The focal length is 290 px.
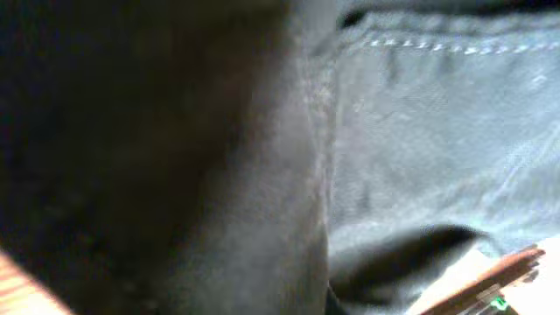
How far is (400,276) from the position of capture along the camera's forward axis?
0.249 meters

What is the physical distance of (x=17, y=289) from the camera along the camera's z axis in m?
0.102

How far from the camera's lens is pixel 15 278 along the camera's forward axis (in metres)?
0.099

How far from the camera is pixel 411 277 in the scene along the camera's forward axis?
0.251 metres

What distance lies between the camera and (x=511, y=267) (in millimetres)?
431

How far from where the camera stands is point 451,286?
1.195 feet

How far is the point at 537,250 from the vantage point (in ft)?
1.501

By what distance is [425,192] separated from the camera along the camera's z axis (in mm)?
204
